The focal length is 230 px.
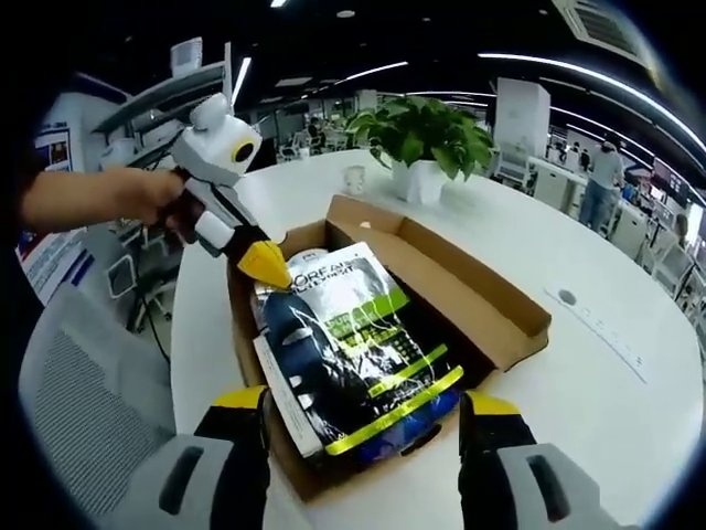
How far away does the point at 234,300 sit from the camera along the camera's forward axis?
0.696 ft

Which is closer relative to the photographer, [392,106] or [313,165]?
[392,106]

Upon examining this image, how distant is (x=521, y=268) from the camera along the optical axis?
0.368 metres

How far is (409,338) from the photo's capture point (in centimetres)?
17.6

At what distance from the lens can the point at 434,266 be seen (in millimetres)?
333

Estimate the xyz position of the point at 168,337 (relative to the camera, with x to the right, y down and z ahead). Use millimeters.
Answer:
(-1431, 390, 1228)

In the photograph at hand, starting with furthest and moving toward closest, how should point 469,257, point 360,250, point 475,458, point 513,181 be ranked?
point 513,181 > point 469,257 > point 360,250 > point 475,458

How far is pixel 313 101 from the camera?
4.889 m

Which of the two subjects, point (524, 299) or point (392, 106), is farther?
point (392, 106)

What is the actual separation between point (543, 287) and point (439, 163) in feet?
1.095

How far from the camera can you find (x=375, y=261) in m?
0.223

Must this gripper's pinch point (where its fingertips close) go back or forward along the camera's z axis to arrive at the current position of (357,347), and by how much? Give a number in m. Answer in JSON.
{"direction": "forward", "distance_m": 0.043}

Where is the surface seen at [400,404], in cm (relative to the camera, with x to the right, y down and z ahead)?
(2.5, 8.2, 14.3)

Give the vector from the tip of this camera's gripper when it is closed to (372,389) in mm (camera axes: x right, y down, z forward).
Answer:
(-5, 18, 23)

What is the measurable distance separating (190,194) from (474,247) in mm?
459

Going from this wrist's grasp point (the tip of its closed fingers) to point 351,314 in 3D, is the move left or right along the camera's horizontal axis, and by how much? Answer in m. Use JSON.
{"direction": "left", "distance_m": 0.021}

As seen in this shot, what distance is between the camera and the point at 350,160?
3.846 ft

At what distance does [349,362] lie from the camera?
163 millimetres

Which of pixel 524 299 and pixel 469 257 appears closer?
pixel 524 299

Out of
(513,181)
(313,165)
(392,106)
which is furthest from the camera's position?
(513,181)

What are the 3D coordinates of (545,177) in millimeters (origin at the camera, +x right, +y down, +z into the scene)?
(2228, -1310, 1990)

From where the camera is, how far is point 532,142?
3229 millimetres

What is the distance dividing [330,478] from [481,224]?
0.571m

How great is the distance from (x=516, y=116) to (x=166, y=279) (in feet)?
20.885

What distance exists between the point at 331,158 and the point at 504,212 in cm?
109.6

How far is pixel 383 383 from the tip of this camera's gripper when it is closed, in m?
0.030

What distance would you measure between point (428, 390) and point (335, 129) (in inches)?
229.56
